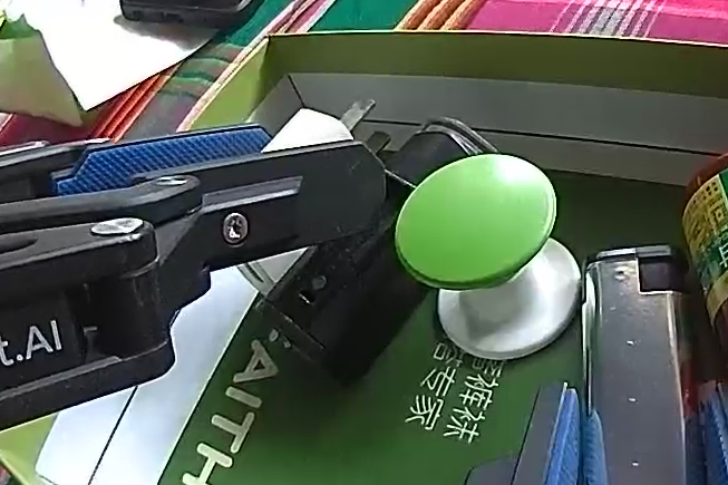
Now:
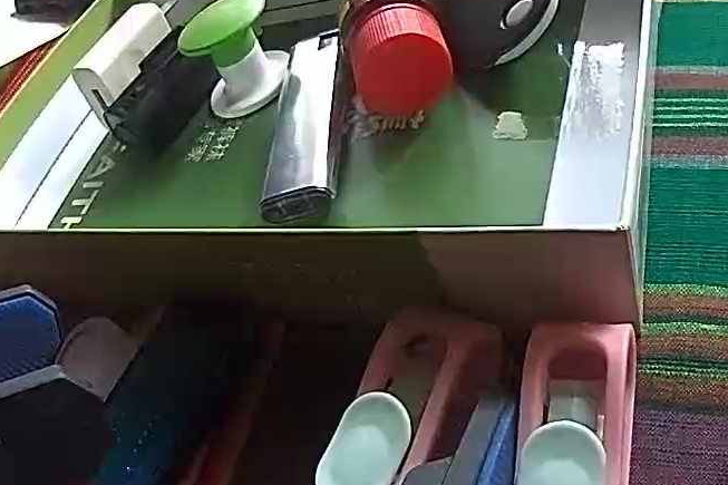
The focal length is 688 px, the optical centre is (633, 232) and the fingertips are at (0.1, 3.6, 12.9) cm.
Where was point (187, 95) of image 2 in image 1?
[394, 289]
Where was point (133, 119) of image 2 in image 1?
[310, 336]
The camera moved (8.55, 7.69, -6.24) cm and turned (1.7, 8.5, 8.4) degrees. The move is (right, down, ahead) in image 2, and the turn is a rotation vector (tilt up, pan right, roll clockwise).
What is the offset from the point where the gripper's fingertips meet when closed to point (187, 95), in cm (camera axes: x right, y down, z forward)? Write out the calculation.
Same point in image 1: (394, 289)
Lens distortion: too large to triangulate
Estimated depth: about 20.1 cm
Right of the camera: about -15.7 cm
Down from the camera: about -4.8 cm
Offset = (right, down, depth) - fingertips = (-15.7, -4.8, 20.1) - (0.1, 3.6, 12.9) = (-15.8, -8.4, 7.2) cm
Between the fingers? no
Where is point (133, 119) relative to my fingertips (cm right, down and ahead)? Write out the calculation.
Same point in image 1: (310, 336)
Lens distortion: too large to triangulate
Estimated depth: about 18.4 cm
Right of the camera: about -16.8 cm
Down from the camera: about -3.8 cm
Offset = (right, down, depth) - fingertips = (-16.8, -3.8, 18.4) - (0.1, 3.6, 12.9) = (-16.9, -7.4, 5.5) cm
Between the fingers? no
